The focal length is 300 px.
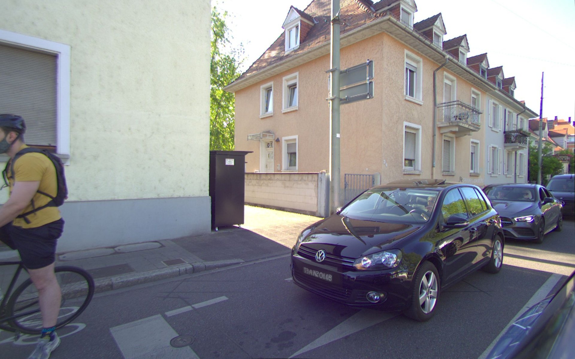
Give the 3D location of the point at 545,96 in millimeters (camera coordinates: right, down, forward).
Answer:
(27041, -7957, 30731)

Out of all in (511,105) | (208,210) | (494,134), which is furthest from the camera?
(511,105)

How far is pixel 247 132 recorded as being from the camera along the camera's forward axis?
19.8m

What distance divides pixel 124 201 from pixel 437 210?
18.4ft

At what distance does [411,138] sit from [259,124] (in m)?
9.07

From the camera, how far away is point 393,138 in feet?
41.4

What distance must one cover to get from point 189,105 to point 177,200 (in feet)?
6.99

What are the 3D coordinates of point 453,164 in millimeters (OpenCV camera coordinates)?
(9713, -634, 17018)

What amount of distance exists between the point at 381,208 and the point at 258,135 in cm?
1398

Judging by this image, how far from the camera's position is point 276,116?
1738 cm

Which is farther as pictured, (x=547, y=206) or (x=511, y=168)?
(x=511, y=168)

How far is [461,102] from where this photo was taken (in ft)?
56.9

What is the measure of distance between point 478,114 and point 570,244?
1528 centimetres

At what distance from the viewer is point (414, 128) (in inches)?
556

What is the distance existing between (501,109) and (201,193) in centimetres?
2434

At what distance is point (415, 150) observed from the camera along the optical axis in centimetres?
1428

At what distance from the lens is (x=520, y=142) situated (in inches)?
899

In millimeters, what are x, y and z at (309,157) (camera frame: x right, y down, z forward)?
(1341, -900, 15312)

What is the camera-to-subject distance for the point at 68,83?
5418 mm

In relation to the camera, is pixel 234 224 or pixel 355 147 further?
pixel 355 147

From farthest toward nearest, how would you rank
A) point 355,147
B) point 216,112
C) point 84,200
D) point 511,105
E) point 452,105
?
point 216,112, point 511,105, point 452,105, point 355,147, point 84,200

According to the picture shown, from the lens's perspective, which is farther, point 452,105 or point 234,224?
point 452,105

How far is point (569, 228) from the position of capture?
911 cm
